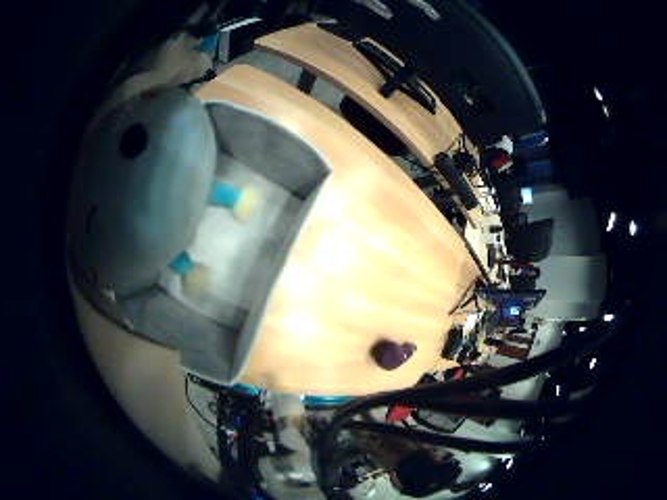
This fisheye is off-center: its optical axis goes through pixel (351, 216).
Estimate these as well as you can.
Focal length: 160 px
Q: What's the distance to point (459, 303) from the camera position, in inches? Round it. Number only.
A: 28
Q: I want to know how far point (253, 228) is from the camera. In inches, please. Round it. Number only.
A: 11
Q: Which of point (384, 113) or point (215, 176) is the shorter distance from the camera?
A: point (215, 176)
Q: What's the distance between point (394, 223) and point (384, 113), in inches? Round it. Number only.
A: 13
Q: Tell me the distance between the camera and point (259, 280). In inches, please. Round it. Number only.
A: 11
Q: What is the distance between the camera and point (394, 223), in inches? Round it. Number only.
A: 18
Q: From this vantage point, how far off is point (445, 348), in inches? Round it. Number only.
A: 25
